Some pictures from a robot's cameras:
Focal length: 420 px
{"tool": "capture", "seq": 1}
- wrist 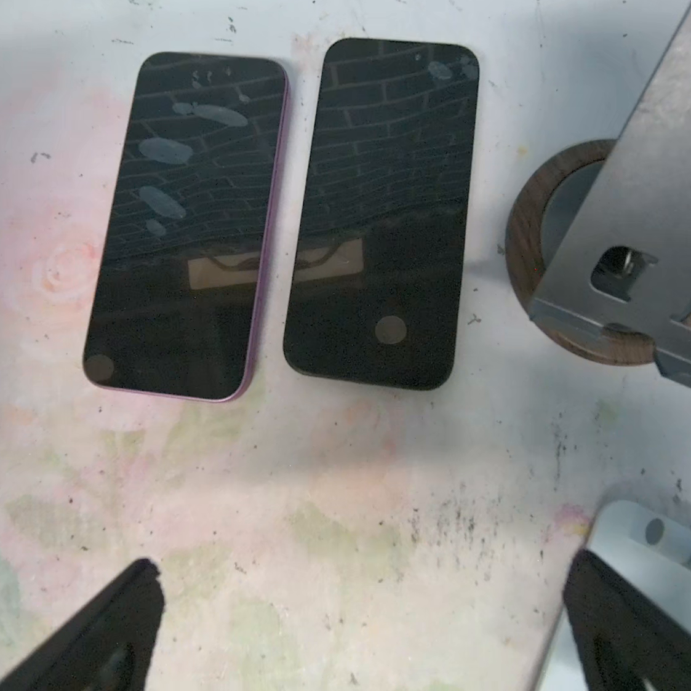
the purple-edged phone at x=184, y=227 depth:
182 mm
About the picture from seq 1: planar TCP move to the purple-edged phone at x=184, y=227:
left: 73 mm, up: 46 mm
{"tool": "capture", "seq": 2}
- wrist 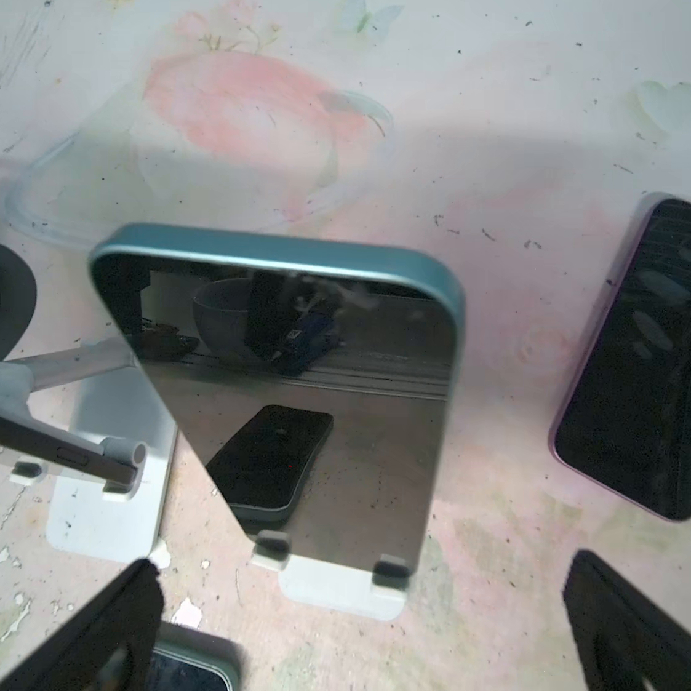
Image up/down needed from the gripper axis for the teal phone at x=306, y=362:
up
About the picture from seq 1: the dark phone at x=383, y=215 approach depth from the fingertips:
123 mm
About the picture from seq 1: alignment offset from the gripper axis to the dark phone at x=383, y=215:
right: 14 mm, up: 50 mm
